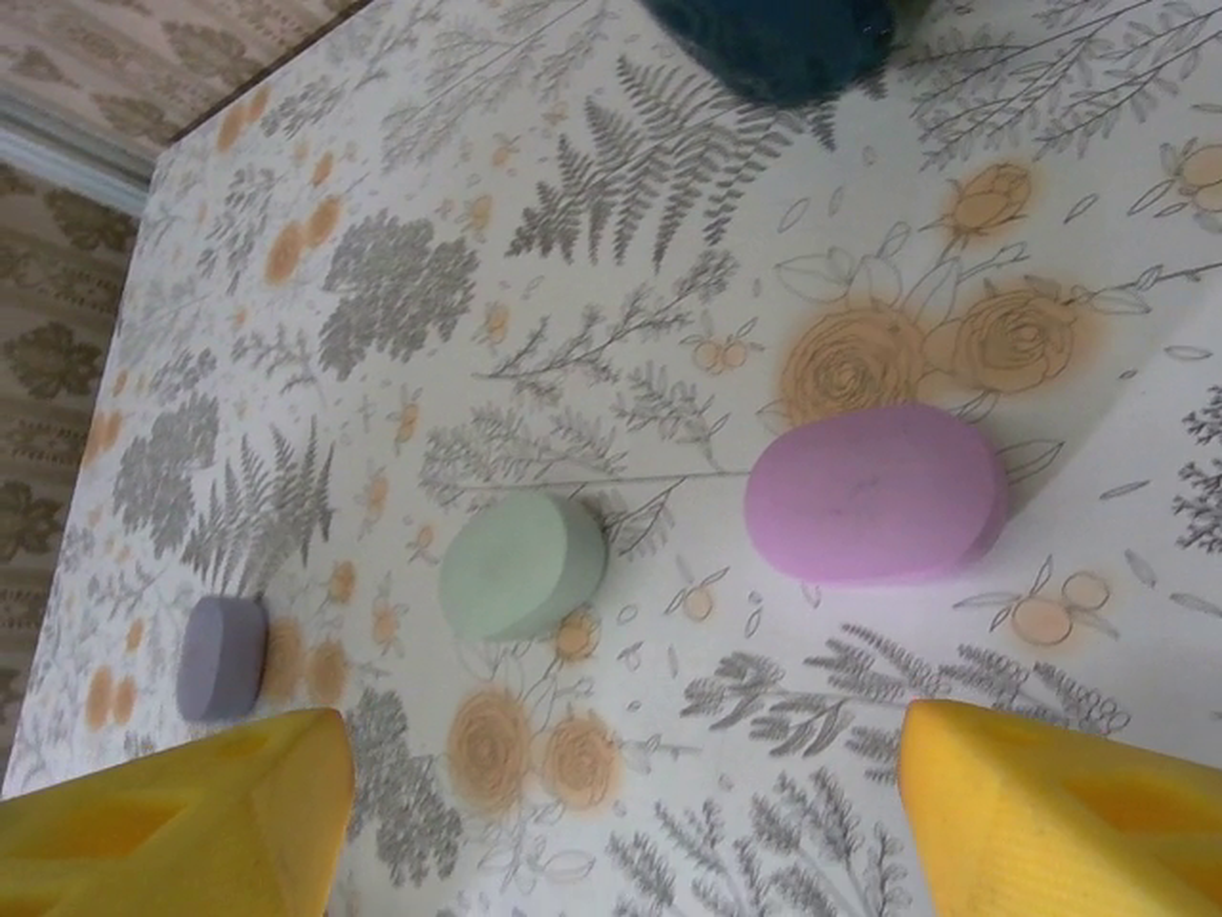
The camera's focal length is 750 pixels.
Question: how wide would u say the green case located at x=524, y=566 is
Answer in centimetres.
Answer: Just about 6.0 cm.

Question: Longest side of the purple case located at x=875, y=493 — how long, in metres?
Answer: close to 0.060 m

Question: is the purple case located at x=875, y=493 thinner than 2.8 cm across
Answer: Nope

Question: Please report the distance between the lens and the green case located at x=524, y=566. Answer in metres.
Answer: Looks like 0.231 m.

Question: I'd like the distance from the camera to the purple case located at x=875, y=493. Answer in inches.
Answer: About 6.6 in.

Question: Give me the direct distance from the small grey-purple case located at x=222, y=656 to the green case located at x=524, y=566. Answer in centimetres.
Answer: ~19.5 cm

